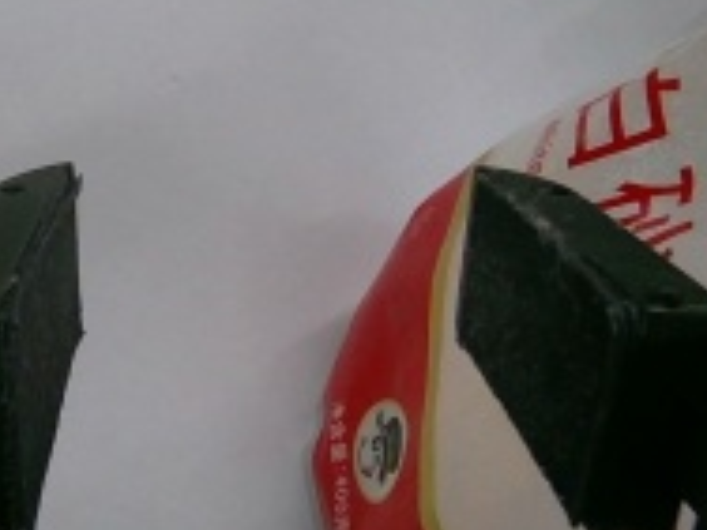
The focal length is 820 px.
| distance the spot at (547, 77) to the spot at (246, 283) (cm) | 15.8 |
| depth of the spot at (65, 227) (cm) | 9.3 |
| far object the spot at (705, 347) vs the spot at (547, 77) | spot at (547, 77) |
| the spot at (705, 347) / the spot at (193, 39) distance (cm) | 21.4 |
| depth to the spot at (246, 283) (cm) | 23.4 |
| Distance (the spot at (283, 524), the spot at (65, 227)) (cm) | 14.0 |
